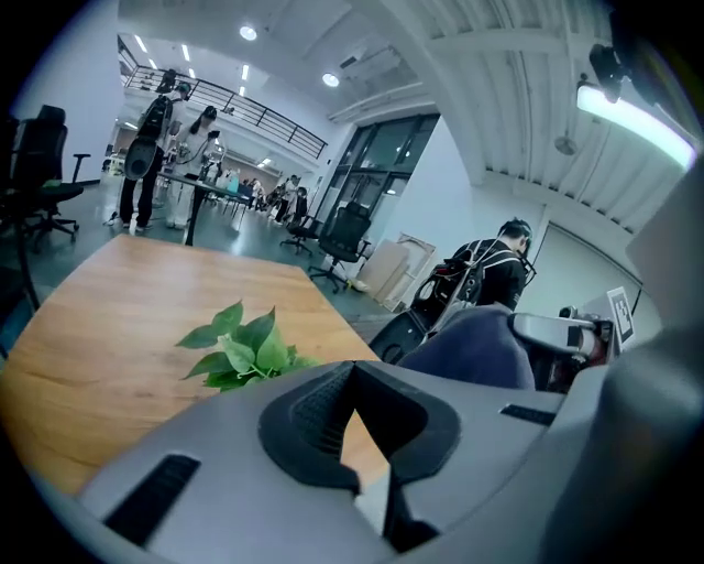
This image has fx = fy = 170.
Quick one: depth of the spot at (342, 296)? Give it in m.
~2.267 m
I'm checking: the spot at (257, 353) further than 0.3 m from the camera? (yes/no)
No
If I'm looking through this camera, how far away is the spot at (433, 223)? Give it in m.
~2.530 m
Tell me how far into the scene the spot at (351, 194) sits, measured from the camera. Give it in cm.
~450.5 cm
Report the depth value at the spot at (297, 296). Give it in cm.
~72.1 cm
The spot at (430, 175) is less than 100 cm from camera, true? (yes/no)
No
